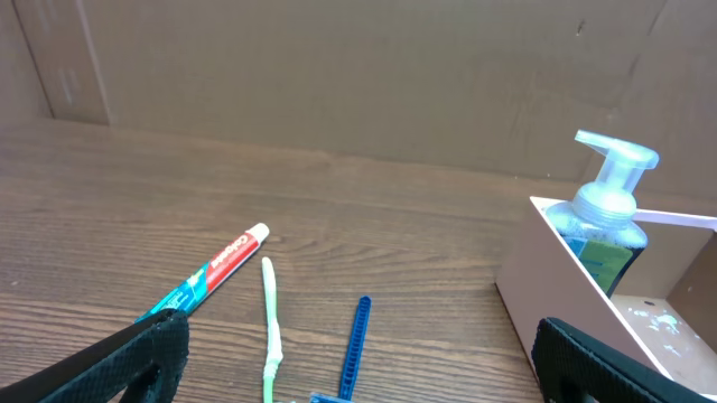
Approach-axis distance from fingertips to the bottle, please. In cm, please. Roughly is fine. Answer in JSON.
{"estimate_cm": 18}
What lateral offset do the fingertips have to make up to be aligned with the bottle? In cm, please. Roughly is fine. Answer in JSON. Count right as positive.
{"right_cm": 18}
